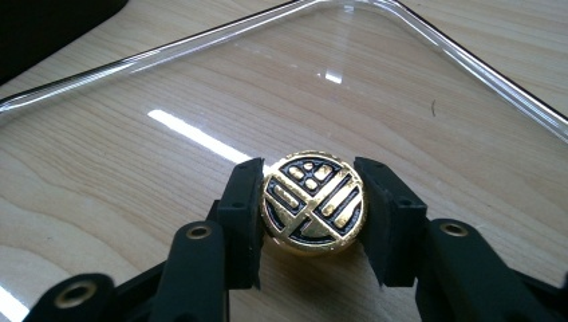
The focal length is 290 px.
[request] how much deeper in the frame is point (406,74) than point (22,266)
(in inches) Roughly is fine. Format: JSON
[reply] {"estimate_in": 2}
[request] What depth would a depth sensor at the camera report for point (446,30), in inches? Roughly is fine. Format: JSON
[reply] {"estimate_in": 7}
[request] Depth reading at point (59,126), in inches? Roughly is fine. Format: JSON
[reply] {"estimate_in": 6}
